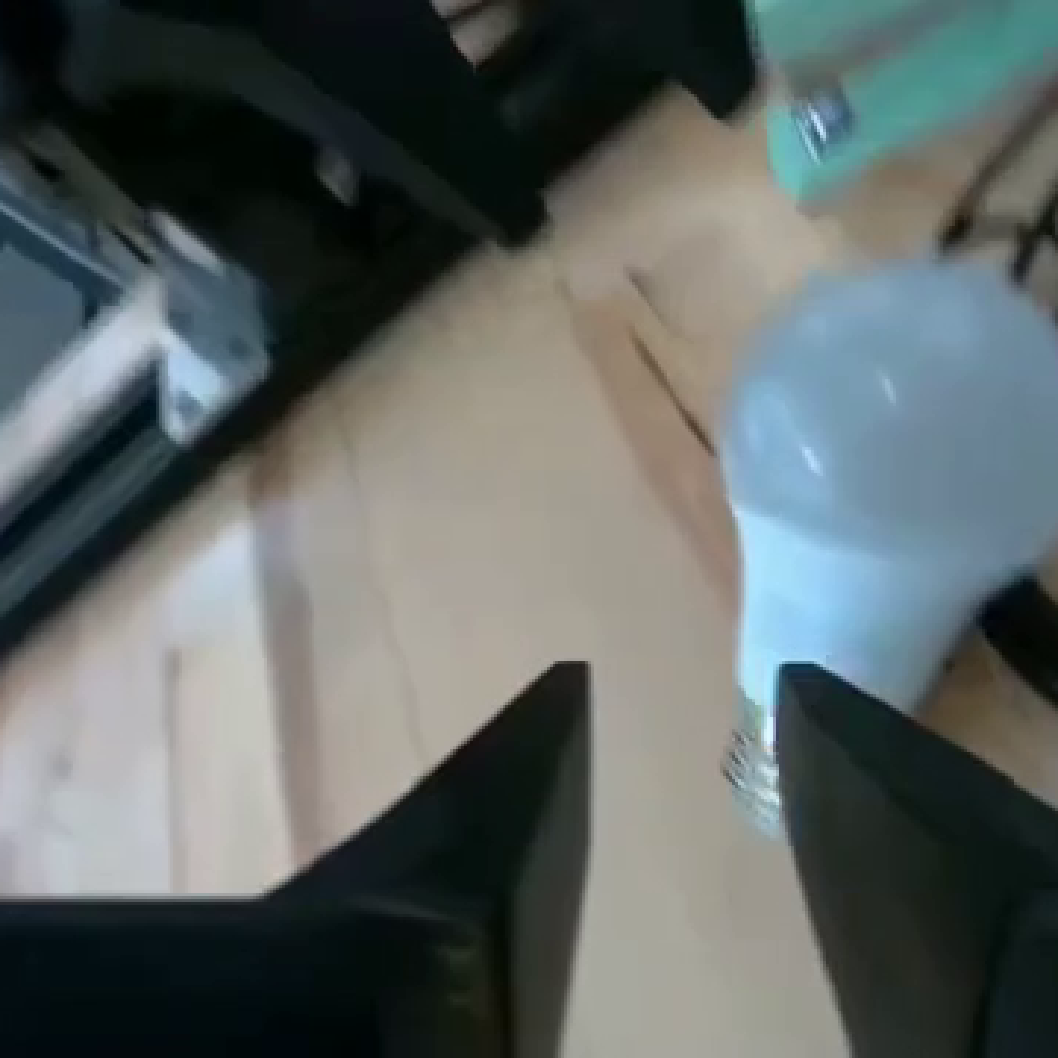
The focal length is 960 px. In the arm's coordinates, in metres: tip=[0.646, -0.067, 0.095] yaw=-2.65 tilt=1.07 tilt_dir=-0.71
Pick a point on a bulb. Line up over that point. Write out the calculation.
Bulb: at (906, 430)
Where the gripper would land: (917, 869)
Gap right in the picture: about 0.026 m
Gap up in the picture: about 0.045 m
Picture right, in the arm's axes = (cos(yaw), sin(yaw)) = (cos(-2.65), sin(-2.65)) = (-0.882, -0.472)
Picture up, in the arm's axes = (-sin(yaw), cos(yaw)) = (0.472, -0.882)
Move = gap right * picture right + gap up * picture up = 0.026 * (-0.882, -0.472) + 0.045 * (0.472, -0.882) = (-0.002, -0.052) m
Goal = tip + move = (0.646, -0.067) + (-0.002, -0.052) = (0.644, -0.119) m
Distance to move = sqrt((-0.002)^2 + (-0.052)^2) = 0.052 m
Lined up to begin with (within 0.02 m)? 0.052 >= 0.02, so no
